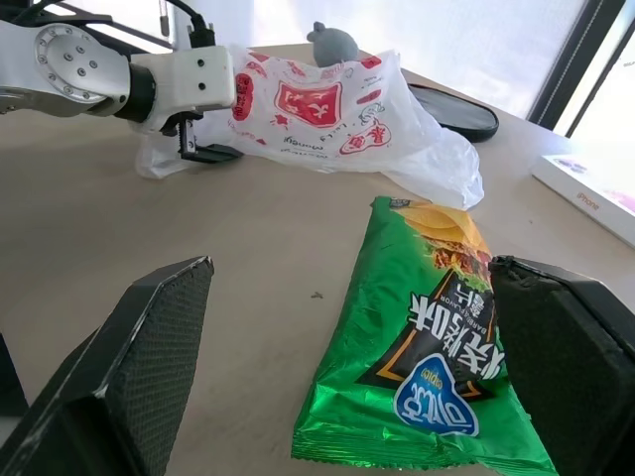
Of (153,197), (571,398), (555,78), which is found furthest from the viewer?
(555,78)

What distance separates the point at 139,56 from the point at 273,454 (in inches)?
12.79

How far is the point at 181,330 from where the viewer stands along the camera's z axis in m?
0.080

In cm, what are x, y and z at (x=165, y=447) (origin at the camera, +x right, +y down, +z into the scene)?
(-2.8, 3.9, 7.2)

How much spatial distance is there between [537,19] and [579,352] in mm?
953

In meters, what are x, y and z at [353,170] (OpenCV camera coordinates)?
(0.043, -0.075, 0.433)

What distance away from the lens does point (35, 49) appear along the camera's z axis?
0.254 meters

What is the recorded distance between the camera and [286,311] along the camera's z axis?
0.276m

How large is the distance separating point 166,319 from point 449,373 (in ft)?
0.587

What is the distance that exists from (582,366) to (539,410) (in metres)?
0.018

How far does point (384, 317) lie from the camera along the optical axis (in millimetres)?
201

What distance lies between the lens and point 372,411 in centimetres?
17.5

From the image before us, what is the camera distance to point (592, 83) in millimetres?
834

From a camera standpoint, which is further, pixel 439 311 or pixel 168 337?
pixel 439 311

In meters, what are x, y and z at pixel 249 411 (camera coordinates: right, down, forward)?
(-0.036, 0.097, 0.218)

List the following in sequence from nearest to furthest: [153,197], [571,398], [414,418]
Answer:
[571,398] < [414,418] < [153,197]

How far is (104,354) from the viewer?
0.060 meters

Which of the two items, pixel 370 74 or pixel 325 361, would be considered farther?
pixel 370 74

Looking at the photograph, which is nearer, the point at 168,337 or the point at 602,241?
the point at 168,337

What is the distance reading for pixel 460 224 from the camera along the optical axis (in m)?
0.258

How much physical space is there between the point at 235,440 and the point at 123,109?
272 millimetres

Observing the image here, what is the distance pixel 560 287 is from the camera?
0.073 meters

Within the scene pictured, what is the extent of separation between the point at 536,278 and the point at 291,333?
0.200 meters
